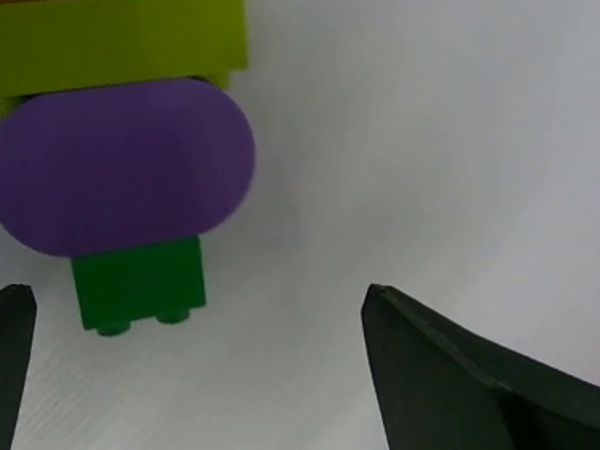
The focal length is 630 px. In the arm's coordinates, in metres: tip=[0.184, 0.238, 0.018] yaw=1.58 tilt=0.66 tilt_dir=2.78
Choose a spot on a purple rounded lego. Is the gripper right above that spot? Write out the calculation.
Purple rounded lego: at (130, 165)
Going straight down, the gripper lands at: (185, 292)
Error right in the image ≈ -0.013 m
Error up in the image ≈ 0.033 m
Image right, in the arm's axes = (cos(yaw), sin(yaw)) = (cos(1.58), sin(1.58)) = (-0.009, 1.000)
Image up, in the arm's axes = (-sin(yaw), cos(yaw)) = (-1.000, -0.009)
Move = error right × image right + error up × image up = -0.013 × (-0.009, 1.000) + 0.033 × (-1.000, -0.009) = (-0.033, -0.013) m
Goal = tip + move = (0.184, 0.238) + (-0.033, -0.013) = (0.151, 0.225) m
Distance to move = √((-0.033)² + (-0.013)²) = 0.035 m
Lined up (within 0.02 m)? 0.035 ≥ 0.02, so no
